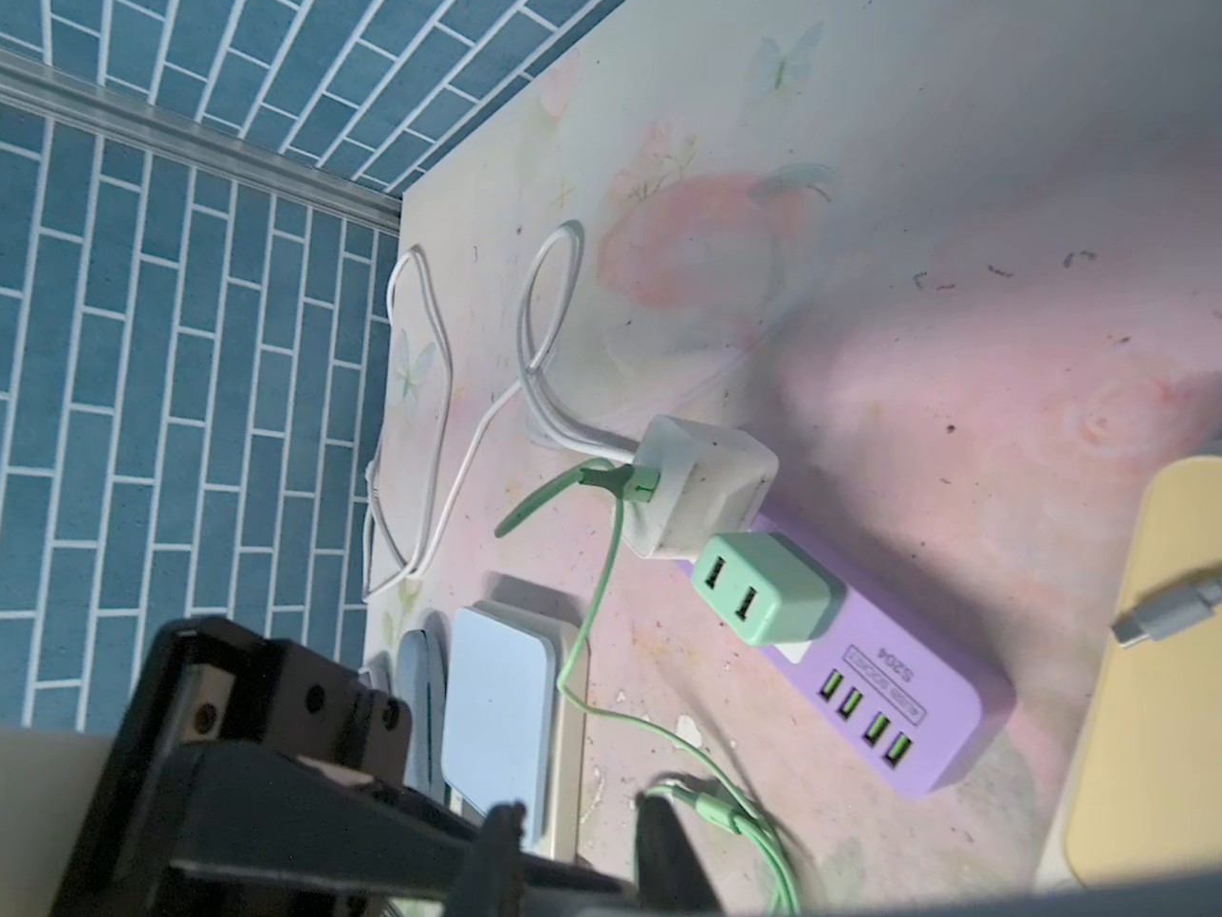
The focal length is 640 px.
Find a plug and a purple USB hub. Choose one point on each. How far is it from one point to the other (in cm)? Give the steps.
Plug: at (760, 583), depth ~ 23.9 cm
Purple USB hub: at (944, 701), depth ~ 22.8 cm
Gap in the image plane ~ 7.2 cm
Depth gap = 23.9 - 22.8 = 1.1 cm
Distance = sqrt(gap in the image plane**2 + depth gap**2) = sqrt(7.2**2 + 1.1**2) = 7.3 cm
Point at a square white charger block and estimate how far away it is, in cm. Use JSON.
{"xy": [513, 733], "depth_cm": 42.6}
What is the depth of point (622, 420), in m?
0.42
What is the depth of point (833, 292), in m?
0.31
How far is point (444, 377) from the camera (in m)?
0.64
